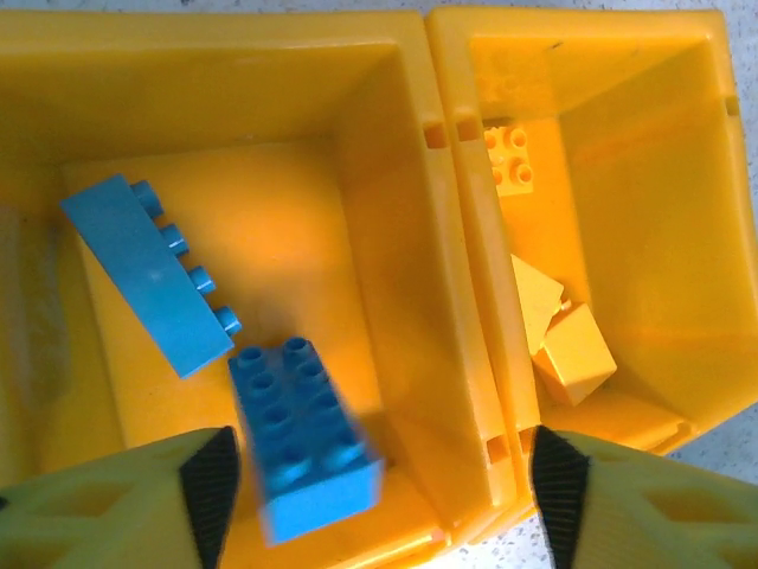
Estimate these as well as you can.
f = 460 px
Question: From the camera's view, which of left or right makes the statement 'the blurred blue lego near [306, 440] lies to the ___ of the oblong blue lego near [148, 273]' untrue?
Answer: left

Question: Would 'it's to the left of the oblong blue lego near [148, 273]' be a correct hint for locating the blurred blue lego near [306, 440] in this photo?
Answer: no

